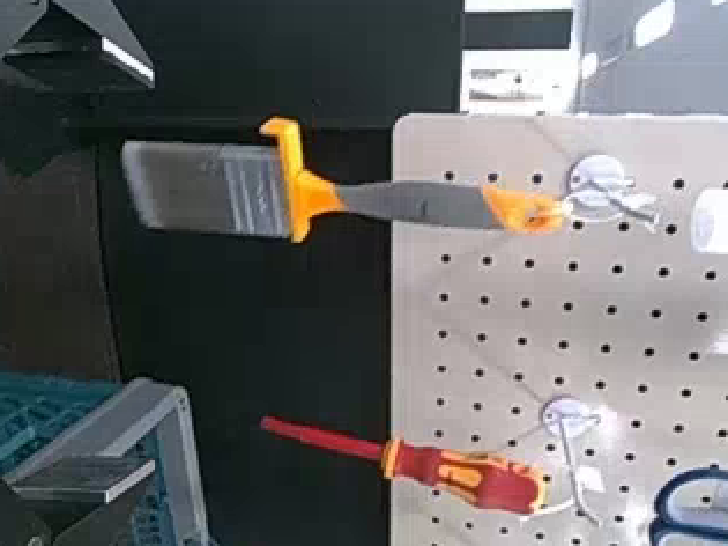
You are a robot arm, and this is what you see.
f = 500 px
the spot at (493, 237) range from camera = 0.34 metres
the spot at (199, 387) range from camera = 0.46 metres
the spot at (391, 72) range from camera = 0.35 metres
the spot at (618, 269) range from camera = 0.33 metres
the spot at (33, 160) range from camera = 0.39 metres
the spot at (181, 163) range from camera = 0.28 metres
